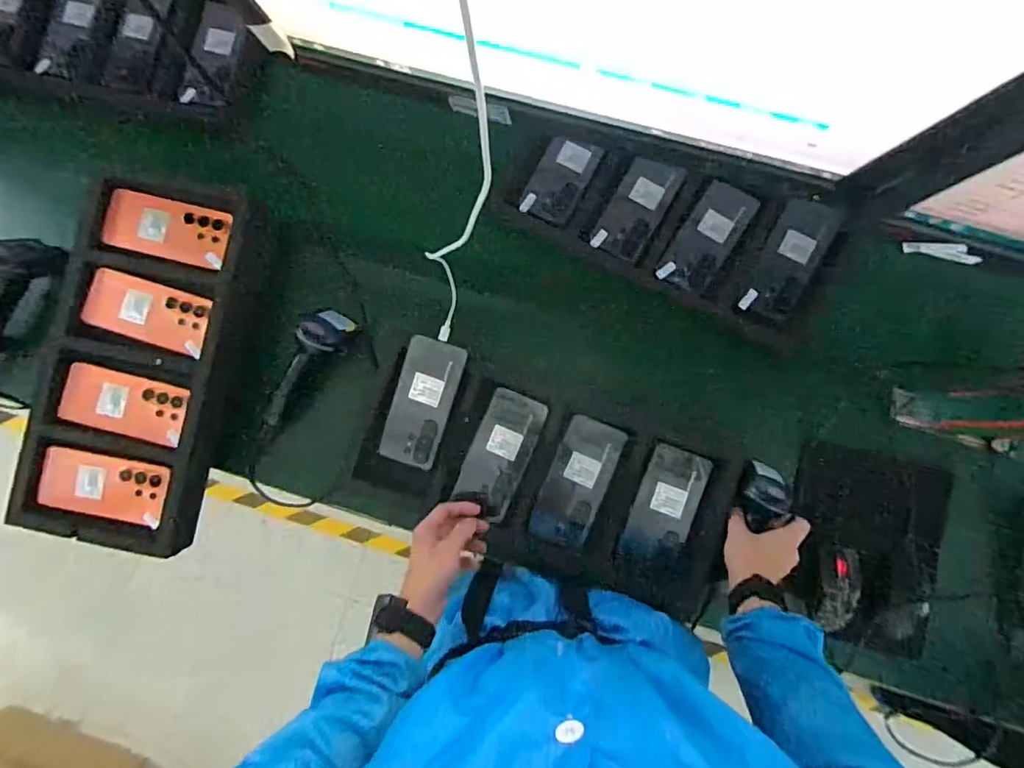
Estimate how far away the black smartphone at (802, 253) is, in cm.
73.8
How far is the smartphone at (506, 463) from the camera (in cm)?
69.5
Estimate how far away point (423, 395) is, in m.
0.690
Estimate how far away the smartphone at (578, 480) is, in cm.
68.9
